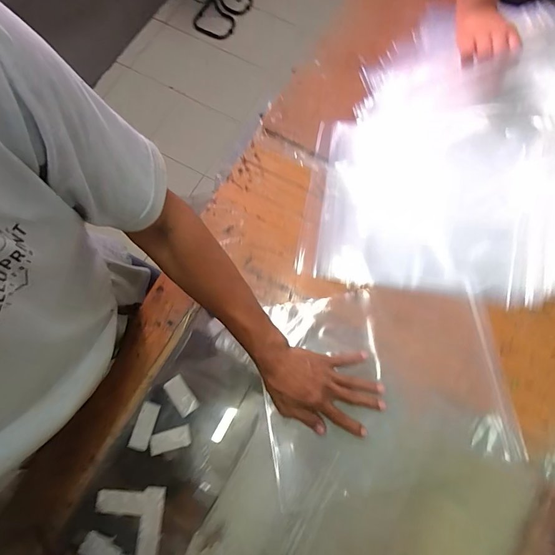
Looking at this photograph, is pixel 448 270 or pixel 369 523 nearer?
pixel 369 523

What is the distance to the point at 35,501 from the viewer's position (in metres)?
0.502

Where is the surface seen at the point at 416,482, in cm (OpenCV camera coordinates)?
(19.6, 28.9, 51.6)

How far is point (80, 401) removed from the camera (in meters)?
0.434

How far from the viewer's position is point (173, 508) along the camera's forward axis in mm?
504

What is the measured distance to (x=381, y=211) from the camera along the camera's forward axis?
25.35 inches

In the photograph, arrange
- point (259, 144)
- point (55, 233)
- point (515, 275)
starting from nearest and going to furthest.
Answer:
1. point (55, 233)
2. point (515, 275)
3. point (259, 144)

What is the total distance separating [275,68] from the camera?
1.550 meters

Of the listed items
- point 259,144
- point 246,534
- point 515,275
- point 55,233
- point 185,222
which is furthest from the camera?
point 259,144

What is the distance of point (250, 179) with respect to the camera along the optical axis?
0.633m

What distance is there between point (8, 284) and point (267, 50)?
1640 millimetres

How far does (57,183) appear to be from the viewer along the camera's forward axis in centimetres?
26.6

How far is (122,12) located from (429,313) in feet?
5.994

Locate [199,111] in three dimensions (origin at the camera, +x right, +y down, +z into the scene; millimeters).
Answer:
(-332, -711, 1573)

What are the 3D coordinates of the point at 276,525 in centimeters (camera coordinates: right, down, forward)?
(-0.1, 33.5, 49.6)

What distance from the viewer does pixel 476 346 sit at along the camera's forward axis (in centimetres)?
55.9

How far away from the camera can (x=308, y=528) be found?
1.627 feet

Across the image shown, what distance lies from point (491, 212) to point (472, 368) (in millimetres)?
259

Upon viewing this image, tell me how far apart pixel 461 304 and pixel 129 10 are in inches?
72.15

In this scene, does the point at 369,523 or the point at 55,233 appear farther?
the point at 369,523

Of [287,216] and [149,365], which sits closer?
[149,365]

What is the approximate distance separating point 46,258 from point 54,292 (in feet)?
0.129

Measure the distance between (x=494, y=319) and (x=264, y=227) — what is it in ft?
1.290
